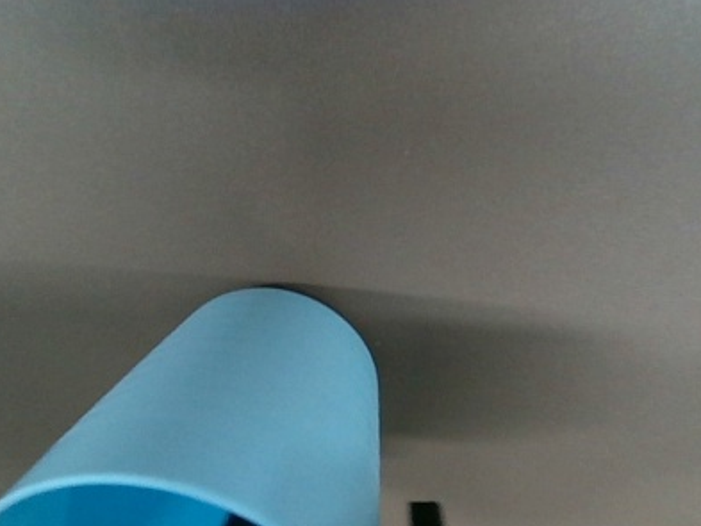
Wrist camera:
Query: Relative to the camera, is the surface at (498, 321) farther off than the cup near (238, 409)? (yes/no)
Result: Yes
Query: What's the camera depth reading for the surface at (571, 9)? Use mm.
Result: Roughly 144mm from the viewpoint.
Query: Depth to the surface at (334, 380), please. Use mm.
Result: I'd say 156mm.
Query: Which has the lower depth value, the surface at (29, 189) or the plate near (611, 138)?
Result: The camera can't see the plate from here.
